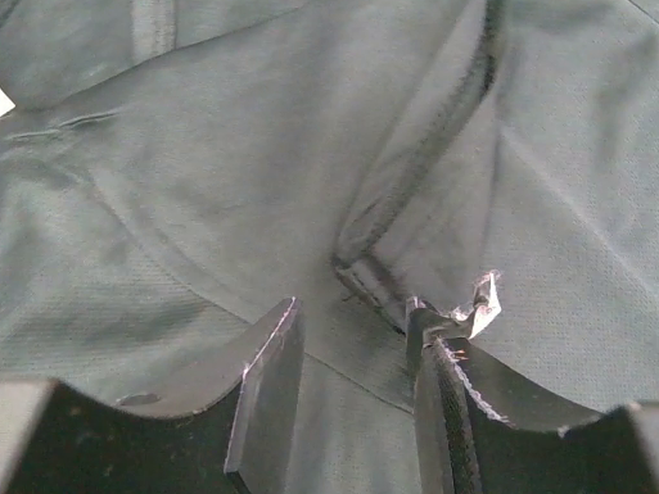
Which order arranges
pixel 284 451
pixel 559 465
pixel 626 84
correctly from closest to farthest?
pixel 559 465 → pixel 284 451 → pixel 626 84

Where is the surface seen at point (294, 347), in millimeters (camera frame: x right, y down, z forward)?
(-9, 27, 135)

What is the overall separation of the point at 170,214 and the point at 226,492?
124 millimetres

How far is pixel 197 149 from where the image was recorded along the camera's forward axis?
179 mm

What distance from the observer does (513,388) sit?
0.084 meters

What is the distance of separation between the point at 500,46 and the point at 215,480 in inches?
6.56

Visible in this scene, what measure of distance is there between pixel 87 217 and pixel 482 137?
0.141 m

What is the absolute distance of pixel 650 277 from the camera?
174 mm

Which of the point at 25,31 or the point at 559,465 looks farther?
the point at 25,31

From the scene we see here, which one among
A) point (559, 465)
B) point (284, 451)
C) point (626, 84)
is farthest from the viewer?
point (626, 84)

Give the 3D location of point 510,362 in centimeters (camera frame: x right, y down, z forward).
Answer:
(6.5, 4.2, 17.6)

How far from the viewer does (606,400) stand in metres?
0.175

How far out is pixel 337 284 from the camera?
0.581 feet

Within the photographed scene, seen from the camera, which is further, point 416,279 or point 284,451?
point 416,279

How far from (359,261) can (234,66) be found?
0.081m

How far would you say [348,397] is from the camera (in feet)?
0.585

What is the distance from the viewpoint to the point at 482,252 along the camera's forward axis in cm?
17.6

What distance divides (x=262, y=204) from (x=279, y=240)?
14 millimetres

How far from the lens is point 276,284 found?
0.584 ft

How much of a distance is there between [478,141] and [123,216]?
0.127 metres

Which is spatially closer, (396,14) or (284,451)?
(284,451)

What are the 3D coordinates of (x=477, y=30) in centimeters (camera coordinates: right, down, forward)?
(5.2, -7.7, 17.5)

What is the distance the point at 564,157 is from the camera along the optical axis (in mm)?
174
